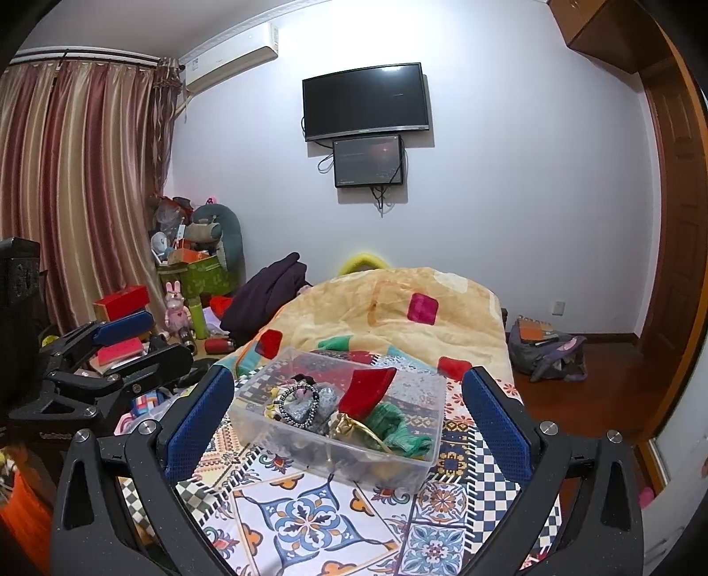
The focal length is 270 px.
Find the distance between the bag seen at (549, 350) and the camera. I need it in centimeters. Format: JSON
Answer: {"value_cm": 108.3}
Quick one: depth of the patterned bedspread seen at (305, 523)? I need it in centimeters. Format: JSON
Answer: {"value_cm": 21.5}
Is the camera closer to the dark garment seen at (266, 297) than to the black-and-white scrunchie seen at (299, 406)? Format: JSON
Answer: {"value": false}
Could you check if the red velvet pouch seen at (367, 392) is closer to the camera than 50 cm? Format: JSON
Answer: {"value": true}
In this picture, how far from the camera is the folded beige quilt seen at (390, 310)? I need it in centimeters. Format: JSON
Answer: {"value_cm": 79.3}
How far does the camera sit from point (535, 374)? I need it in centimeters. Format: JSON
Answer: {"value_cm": 113.4}
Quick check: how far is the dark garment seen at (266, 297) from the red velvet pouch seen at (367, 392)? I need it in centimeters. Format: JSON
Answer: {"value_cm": 76.1}
